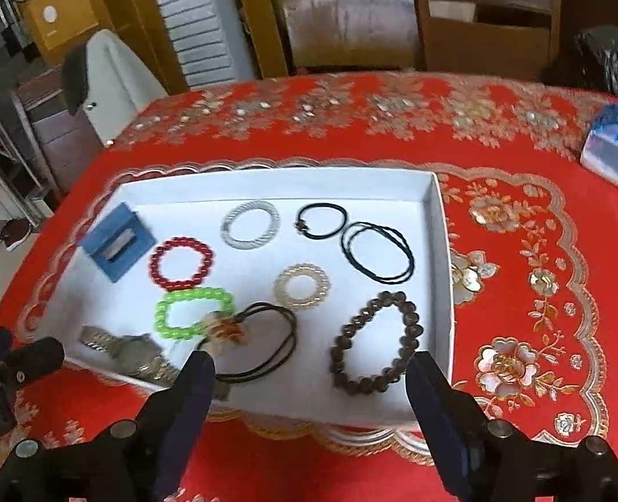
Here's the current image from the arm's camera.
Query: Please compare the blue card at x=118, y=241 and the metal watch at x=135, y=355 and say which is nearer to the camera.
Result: the metal watch
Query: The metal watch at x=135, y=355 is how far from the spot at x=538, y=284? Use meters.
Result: 0.326 meters
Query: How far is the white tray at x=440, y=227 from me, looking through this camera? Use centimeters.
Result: 26.0 centimeters
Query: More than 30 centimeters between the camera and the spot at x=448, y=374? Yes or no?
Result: no
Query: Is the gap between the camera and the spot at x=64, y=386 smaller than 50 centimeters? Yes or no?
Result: yes
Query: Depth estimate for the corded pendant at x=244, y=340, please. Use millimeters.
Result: 251 millimeters
